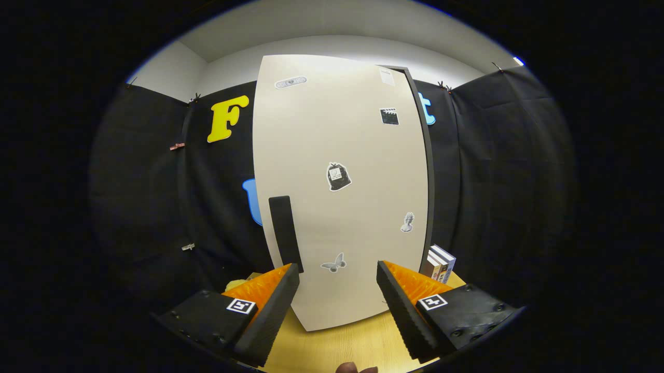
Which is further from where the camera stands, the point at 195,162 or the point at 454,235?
the point at 454,235

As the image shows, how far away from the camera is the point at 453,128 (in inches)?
34.31

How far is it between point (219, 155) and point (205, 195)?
264mm

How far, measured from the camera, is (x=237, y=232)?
77.7cm

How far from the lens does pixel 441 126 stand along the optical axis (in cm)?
87.1

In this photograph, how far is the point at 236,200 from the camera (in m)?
0.774

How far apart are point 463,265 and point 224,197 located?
63.76 inches

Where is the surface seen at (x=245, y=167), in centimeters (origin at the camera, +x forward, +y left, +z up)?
(76.2, 45.5, 14.8)

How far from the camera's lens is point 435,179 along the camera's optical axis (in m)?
0.920

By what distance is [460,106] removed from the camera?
784mm

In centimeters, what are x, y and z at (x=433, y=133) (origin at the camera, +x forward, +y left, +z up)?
(88.0, -61.9, 43.3)

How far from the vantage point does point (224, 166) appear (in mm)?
747

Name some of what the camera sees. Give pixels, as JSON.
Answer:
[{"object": "wooden table", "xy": [337, 344]}, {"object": "cabinet door", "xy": [342, 207]}]

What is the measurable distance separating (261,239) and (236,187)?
0.332 metres

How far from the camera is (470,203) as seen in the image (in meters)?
0.862

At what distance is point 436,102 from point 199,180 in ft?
5.175
